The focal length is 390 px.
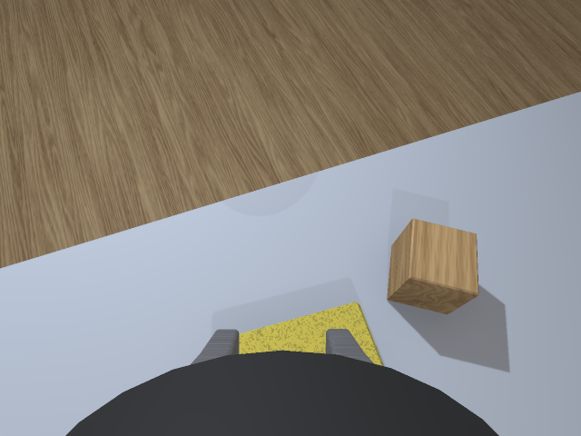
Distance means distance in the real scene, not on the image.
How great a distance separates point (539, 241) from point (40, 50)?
1556 millimetres

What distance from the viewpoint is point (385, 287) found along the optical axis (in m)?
0.30

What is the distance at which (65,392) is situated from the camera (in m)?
0.24

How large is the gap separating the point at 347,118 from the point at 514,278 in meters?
1.08

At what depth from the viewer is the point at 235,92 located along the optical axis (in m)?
1.33

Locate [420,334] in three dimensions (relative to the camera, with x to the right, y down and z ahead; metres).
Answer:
(0.096, 0.086, 0.290)

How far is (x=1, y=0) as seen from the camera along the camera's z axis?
142.4cm

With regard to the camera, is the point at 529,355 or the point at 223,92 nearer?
the point at 529,355

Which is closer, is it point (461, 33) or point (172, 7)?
point (172, 7)

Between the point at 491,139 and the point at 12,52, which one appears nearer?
the point at 491,139

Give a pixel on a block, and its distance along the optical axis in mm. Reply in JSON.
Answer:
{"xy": [433, 267], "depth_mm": 265}

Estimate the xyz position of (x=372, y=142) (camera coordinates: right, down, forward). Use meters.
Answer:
(0.269, -0.248, 1.289)

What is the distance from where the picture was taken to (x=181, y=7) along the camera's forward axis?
1.52 metres

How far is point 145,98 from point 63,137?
0.28 meters

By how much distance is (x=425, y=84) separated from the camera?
146.1 centimetres

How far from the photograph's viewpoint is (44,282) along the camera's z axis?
277mm

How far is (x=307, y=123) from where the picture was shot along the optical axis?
4.252 feet

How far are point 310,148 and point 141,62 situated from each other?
66.3 cm
